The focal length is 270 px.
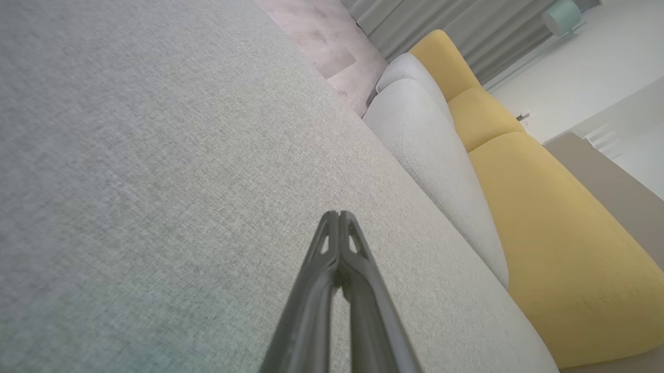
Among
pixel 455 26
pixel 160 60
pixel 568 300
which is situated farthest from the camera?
pixel 455 26

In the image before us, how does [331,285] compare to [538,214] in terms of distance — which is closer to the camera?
[331,285]

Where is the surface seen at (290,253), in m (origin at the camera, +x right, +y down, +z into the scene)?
(-0.024, 0.040, 0.156)

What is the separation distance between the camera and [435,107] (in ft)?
4.177

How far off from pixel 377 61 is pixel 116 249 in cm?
312.0

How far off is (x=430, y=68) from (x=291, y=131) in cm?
272.4

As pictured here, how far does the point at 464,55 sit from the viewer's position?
3148 millimetres

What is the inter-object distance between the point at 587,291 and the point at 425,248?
0.688 metres

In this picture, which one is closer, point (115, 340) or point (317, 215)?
point (115, 340)

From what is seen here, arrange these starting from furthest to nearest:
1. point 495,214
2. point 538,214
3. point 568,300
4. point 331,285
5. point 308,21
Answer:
point 308,21
point 495,214
point 538,214
point 568,300
point 331,285

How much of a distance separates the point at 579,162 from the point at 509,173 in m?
0.521

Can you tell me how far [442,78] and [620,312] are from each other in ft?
7.809

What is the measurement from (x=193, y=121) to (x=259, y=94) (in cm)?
7.6

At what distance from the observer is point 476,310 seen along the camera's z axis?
0.297 metres

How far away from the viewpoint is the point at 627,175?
1.087 m

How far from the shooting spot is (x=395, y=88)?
125.8 centimetres

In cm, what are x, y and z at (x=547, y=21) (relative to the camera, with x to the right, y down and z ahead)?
(207.5, -159.8, 247.0)

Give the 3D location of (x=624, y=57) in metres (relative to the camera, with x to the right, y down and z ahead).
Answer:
(2.001, -0.890, 1.689)

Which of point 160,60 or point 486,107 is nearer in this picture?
point 160,60

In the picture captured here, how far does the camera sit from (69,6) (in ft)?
0.462

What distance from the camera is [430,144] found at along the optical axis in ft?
2.440

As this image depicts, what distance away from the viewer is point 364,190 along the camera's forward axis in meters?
0.256

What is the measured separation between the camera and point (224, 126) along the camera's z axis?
0.173m
